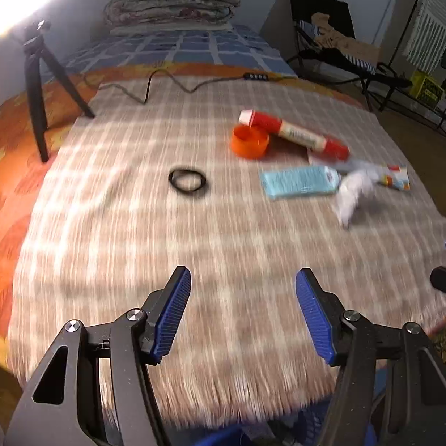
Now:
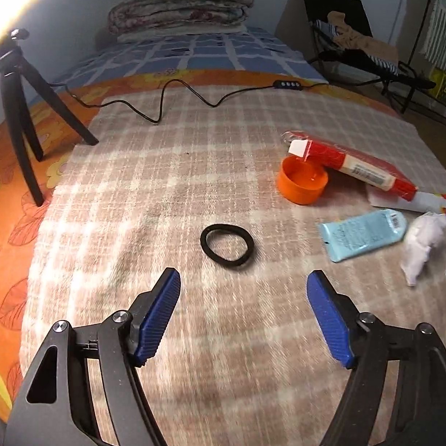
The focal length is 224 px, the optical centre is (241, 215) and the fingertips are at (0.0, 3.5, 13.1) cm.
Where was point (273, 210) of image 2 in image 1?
[225, 161]
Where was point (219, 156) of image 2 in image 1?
[188, 126]
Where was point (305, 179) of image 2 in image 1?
[252, 142]
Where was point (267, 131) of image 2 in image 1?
[229, 110]
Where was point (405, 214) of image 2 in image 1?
[341, 173]
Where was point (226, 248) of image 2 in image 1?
[187, 182]
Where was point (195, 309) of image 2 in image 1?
[159, 222]
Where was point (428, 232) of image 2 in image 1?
[356, 180]
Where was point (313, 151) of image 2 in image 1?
[257, 119]
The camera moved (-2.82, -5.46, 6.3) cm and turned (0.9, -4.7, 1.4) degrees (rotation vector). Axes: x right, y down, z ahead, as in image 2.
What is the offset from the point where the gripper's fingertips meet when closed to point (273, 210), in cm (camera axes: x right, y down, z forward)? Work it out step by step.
Match in image 1: (225, 161)
Lens distortion: small
Without the rotation = (225, 161) rotated by (-0.9, 4.7, -1.4) degrees = (242, 165)
Disparity in y = 165 - 210 = -45 px
Pixels from centre = 165 - 215 = -50 px
Depth = (focal length * move down - pixels from centre * move ahead) / disparity = (224 * (-5.46) - (-50) * 6.3) / (-45) = (-1223.04 - (-315)) / (-45) = -908.04 / (-45) = 20.2 cm
Right of the camera = (x - centre x) * depth / focal length = (273 - 241) * 20.2 / 224 = 2.9 cm
Down from the camera = (y - centre y) * depth / focal length = (210 - 215) * 20.2 / 224 = -0.5 cm
From the fingertips = (right, down, depth) - fingertips = (2.9, -0.5, 20.2) - (0.0, 3.5, 13.1) = (2.9, -4.0, 7.1) cm
Between the fingers? no
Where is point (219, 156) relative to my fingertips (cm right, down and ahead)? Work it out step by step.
Match in image 1: (188, 126)
Lens distortion: too large to triangulate
Depth ≈ 23.3 cm
Right of the camera ≈ -2.4 cm
Down from the camera ≈ -6.3 cm
From the fingertips = (right, down, depth) - fingertips = (-2.4, -6.3, 23.3) - (0.0, 3.5, 13.1) = (-2.4, -9.8, 10.2) cm
Between the fingers? no
